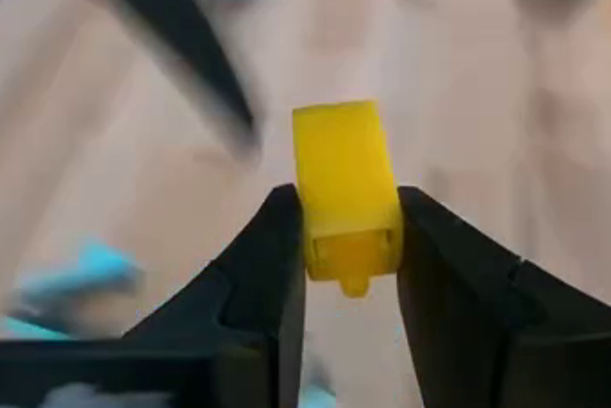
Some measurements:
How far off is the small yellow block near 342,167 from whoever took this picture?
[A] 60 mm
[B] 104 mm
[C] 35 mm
B
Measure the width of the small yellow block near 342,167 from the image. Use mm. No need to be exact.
16 mm
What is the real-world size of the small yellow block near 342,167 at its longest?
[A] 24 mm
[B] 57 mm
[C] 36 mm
C
